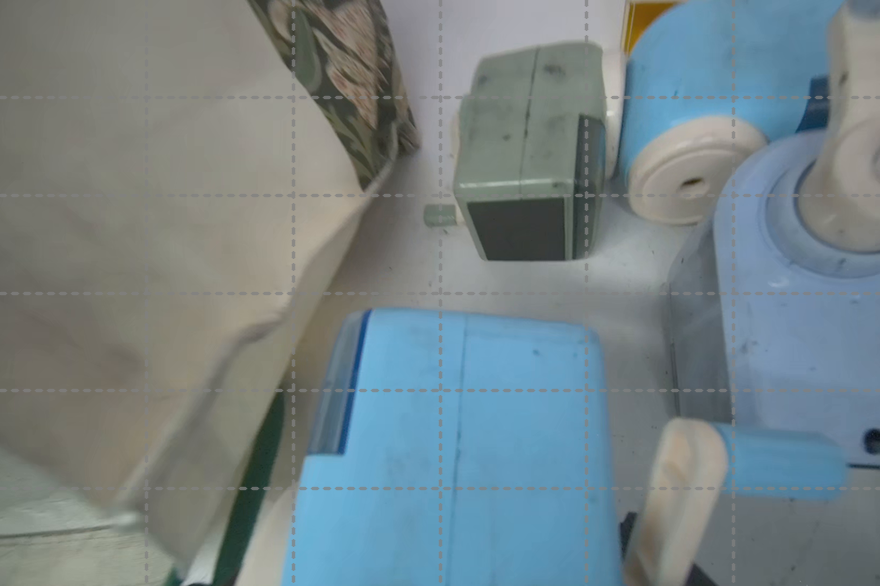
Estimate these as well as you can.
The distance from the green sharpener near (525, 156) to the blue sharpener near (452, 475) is 12.3 centimetres.
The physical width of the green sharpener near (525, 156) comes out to 5.7 centimetres.
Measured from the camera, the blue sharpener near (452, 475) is 6.3 centimetres away.
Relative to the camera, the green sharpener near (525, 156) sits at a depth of 14.2 centimetres.
